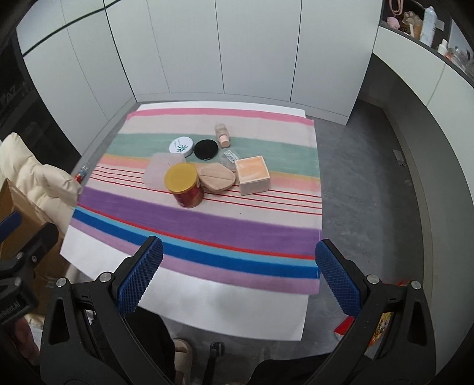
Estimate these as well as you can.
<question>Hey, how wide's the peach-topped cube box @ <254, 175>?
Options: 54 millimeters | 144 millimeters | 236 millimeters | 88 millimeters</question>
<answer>54 millimeters</answer>
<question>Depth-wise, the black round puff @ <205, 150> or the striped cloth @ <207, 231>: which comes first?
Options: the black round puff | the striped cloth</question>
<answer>the striped cloth</answer>
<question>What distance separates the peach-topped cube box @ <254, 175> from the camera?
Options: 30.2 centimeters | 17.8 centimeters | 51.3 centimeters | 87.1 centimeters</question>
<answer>30.2 centimeters</answer>
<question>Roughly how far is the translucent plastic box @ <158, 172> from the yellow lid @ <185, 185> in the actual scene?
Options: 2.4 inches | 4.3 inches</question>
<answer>4.3 inches</answer>
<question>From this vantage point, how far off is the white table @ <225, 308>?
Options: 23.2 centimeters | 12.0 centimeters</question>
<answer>23.2 centimeters</answer>
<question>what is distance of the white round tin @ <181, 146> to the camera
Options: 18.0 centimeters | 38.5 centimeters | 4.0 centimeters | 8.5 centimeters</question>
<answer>38.5 centimeters</answer>
